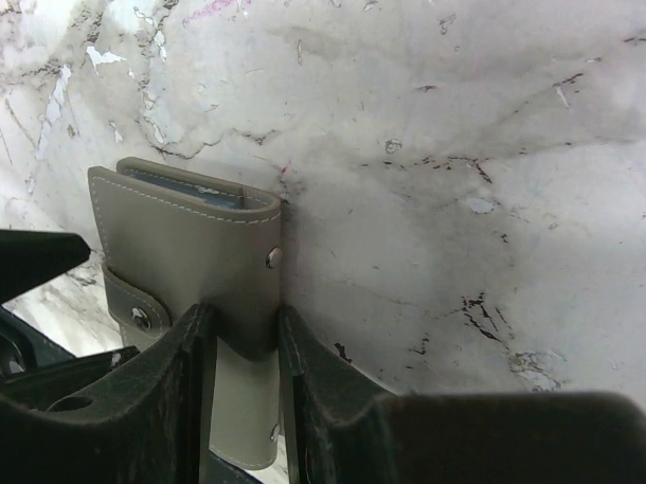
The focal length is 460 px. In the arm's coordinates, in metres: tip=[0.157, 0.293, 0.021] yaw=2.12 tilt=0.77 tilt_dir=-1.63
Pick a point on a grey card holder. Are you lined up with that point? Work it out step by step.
Grey card holder: at (186, 225)
Spot straight below the gripper: (247, 315)
Error right in the picture ≈ -0.013 m
Error up in the picture ≈ 0.032 m
Picture right, in the arm's axes = (cos(yaw), sin(yaw)) = (cos(2.12), sin(2.12)) = (-0.522, 0.853)
Picture up, in the arm's axes = (-sin(yaw), cos(yaw)) = (-0.853, -0.522)
Move = error right × picture right + error up × picture up = -0.013 × (-0.522, 0.853) + 0.032 × (-0.853, -0.522) = (-0.021, -0.028) m
New position = tip + move = (0.157, 0.293) + (-0.021, -0.028) = (0.136, 0.265) m
Distance to move = √((-0.021)² + (-0.028)²) = 0.035 m
Lined up (within 0.02 m)? 0.035 ≥ 0.02, so no
